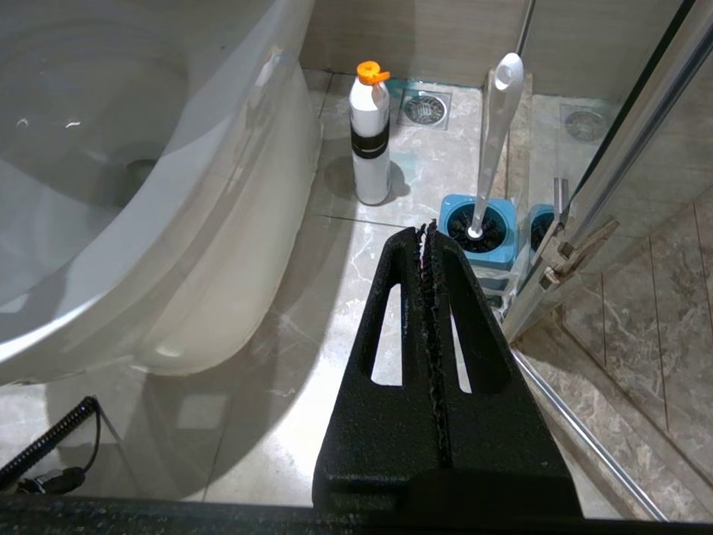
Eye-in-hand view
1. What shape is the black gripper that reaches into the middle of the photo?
It is roughly triangular, narrowing towards its tip.
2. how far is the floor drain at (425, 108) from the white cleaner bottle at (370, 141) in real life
28.5 cm
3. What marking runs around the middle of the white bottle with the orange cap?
A black band
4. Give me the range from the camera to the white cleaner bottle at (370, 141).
67.8 cm
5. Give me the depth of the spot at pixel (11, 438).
69.3 cm
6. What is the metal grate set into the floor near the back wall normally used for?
Draining water away
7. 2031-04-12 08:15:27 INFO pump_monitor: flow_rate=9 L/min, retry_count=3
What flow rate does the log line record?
The log line records a flow rate of 9 L/min.
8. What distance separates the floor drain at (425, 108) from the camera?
91.0 cm
